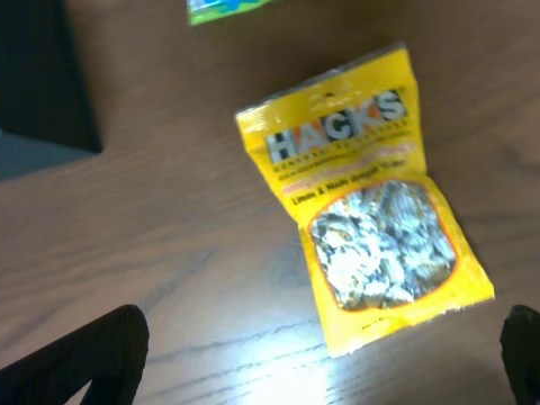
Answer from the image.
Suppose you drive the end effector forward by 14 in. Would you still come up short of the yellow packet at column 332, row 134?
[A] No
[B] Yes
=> A
